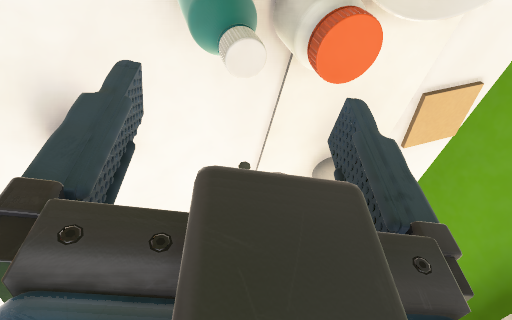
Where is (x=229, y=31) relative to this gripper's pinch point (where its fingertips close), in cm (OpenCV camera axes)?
(-0.8, -4.3, 1.7)

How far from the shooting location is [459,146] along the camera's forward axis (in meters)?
1.066

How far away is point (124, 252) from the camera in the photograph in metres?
0.064

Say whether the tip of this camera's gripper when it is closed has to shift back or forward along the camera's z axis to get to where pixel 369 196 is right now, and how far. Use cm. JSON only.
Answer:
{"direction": "back", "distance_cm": 3.6}

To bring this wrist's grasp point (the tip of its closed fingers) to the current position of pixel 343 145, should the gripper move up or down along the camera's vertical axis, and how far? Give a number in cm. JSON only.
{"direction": "down", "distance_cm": 2.0}

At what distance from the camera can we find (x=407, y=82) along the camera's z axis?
0.416m

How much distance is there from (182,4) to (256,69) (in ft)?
0.273

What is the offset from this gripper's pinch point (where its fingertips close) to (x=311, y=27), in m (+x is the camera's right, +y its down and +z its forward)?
(0.050, -0.078, 0.096)

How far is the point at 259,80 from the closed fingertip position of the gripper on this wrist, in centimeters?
20.4

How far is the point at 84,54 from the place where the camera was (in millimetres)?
278

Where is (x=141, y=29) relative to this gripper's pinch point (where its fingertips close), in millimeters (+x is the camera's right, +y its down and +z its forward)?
(-94, -87, 123)

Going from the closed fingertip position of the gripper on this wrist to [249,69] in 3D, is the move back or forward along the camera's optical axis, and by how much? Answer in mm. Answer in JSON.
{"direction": "forward", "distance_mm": 21}

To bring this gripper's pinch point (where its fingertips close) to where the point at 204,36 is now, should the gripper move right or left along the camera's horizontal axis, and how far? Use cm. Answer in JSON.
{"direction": "left", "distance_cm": 2.5}

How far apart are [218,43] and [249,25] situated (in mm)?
24

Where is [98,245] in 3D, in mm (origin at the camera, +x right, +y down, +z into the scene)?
(-32, 17, 64)

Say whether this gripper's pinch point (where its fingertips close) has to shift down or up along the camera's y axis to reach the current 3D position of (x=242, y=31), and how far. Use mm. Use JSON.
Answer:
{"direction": "up", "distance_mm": 42}

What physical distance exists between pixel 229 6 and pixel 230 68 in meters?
0.042

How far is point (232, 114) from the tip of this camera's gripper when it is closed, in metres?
0.218

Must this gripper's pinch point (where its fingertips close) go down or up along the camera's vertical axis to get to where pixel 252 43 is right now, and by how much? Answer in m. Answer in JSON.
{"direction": "up", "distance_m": 0.034}

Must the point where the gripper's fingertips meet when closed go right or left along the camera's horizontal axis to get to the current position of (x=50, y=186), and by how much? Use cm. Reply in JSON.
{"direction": "left", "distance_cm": 4.7}
